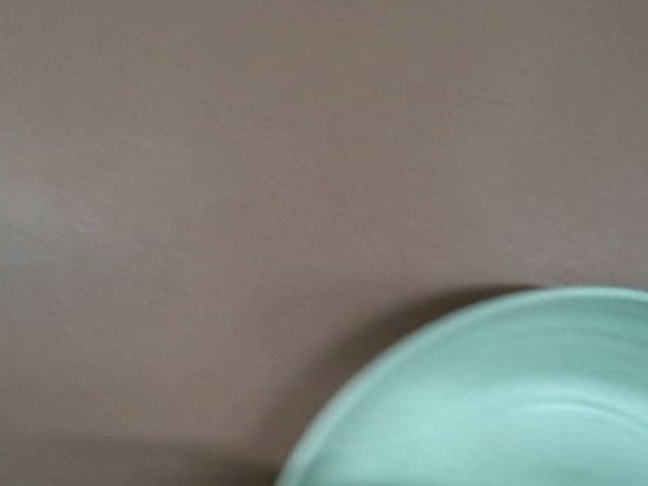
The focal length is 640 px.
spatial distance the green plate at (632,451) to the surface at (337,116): 15 centimeters.
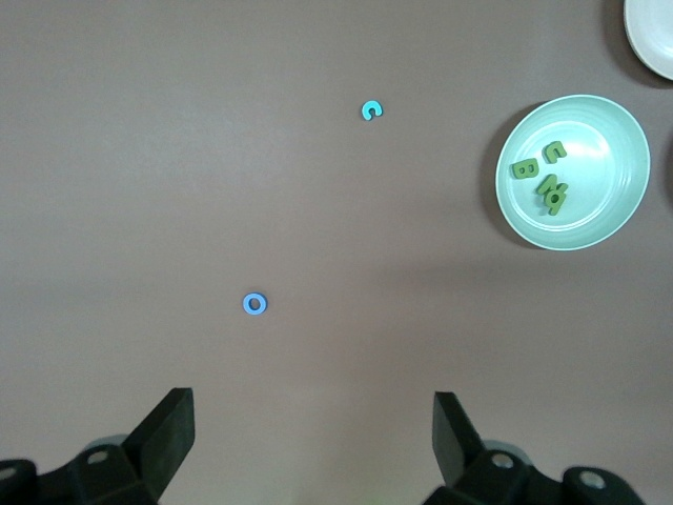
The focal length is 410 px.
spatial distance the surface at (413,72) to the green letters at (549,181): 23 centimeters.
